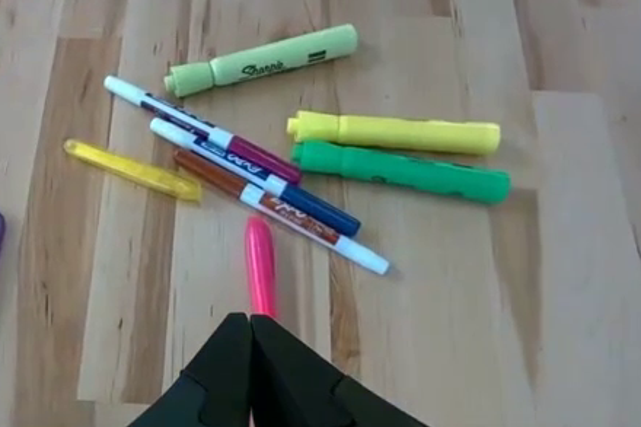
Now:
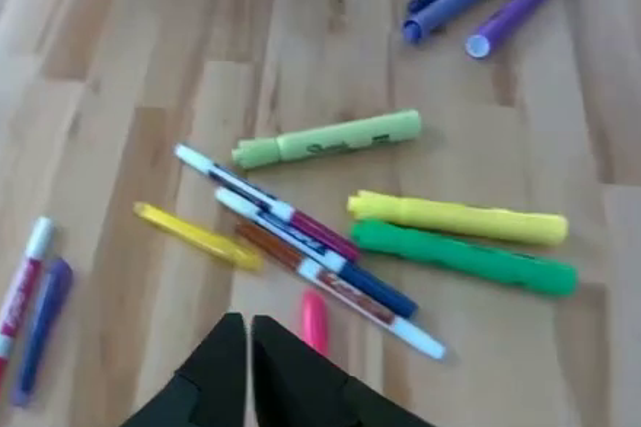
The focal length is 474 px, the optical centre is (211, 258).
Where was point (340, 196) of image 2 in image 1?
[278, 118]
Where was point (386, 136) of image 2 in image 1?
[323, 53]
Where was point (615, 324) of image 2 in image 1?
[545, 226]
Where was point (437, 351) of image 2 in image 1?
[381, 267]
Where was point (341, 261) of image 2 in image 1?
[283, 184]
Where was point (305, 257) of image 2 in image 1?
[246, 183]
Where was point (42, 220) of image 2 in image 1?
out of view
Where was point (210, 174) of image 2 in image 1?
[143, 104]
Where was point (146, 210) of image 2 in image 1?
[78, 148]
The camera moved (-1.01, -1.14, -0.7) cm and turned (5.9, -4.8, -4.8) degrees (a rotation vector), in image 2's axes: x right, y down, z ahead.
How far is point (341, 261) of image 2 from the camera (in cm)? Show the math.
Same point in image 1: (283, 184)
Lens distortion: small
Corrected for the turn = (283, 184) rotated by (-5.9, 4.8, 4.8) degrees = (327, 241)
Parallax in y = 241 − 261 = -20 px
Pixels from centre = 241 − 258 = -17 px
Depth = (focal length × move down − pixels from centre × move ahead) / parallax = (474 × (-1.14) − (-17) × (-0.7)) / (-20) = (-540.36 − 11.9) / (-20) = -552.26 / (-20) = 27.6 cm
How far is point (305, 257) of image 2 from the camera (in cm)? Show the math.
Same point in image 1: (246, 183)
Lens distortion: small
Corrected for the turn = (246, 183) rotated by (-5.9, 4.8, 4.8) degrees = (290, 237)
Parallax in y = 237 − 257 = -20 px
Pixels from centre = 237 − 258 = -21 px
Depth = (focal length × move down − pixels from centre × move ahead) / parallax = (474 × (-1.14) − (-21) × (-0.7)) / (-20) = (-540.36 − 14.7) / (-20) = -555.06 / (-20) = 27.8 cm
